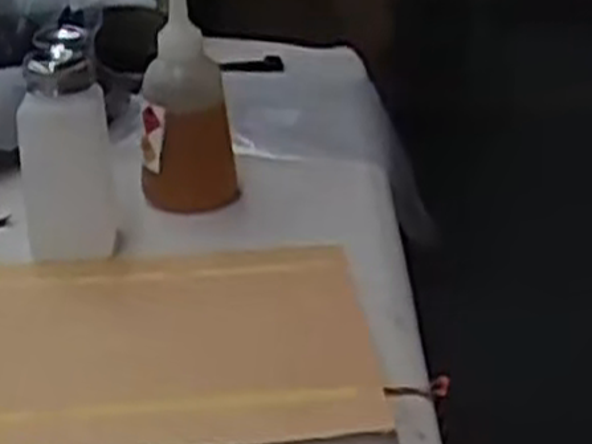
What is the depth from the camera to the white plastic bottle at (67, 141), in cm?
65.6
